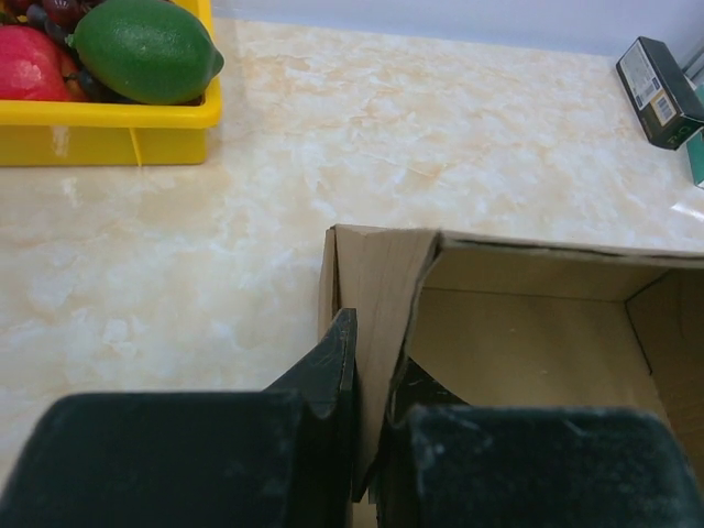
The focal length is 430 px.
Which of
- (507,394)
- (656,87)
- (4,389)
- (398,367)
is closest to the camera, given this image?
(398,367)

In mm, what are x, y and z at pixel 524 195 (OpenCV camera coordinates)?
(167, -70, 429)

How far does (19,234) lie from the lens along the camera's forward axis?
290 mm

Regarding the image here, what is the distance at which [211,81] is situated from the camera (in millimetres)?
323

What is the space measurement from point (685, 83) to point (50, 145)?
70.6 cm

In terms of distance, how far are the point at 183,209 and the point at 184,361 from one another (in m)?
0.12

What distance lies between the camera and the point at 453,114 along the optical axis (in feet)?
1.58

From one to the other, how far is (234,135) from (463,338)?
266 millimetres

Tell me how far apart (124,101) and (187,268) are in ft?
0.41

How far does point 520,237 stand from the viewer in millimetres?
396

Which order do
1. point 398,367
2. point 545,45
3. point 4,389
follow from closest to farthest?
point 398,367 → point 4,389 → point 545,45

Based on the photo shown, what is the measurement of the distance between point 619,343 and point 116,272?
1.247 ft

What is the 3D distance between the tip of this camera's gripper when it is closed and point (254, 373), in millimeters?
150

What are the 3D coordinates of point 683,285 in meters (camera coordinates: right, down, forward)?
(0.228, 0.015, 0.297)

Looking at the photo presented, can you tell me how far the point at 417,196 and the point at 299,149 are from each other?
117 millimetres

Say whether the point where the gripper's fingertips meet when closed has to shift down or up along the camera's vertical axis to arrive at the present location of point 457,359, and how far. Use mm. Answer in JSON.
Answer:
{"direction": "down", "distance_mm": 53}

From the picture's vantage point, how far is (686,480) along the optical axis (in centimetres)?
3.0

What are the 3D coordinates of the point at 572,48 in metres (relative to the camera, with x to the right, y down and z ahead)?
(0.333, -0.334, 0.659)

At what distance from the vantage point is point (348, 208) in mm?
369

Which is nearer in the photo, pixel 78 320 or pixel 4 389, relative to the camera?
pixel 4 389

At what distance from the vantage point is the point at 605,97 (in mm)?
585

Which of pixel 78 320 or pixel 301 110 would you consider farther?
pixel 301 110

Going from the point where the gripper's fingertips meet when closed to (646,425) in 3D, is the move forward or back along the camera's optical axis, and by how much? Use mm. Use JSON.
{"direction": "back", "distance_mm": 117}

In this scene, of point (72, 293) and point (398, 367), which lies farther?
point (72, 293)

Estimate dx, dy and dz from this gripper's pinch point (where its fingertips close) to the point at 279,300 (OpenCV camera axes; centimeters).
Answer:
(-5.6, 0.7, 15.7)

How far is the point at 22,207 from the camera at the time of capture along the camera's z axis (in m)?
0.30

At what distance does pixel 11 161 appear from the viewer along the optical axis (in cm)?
31.0
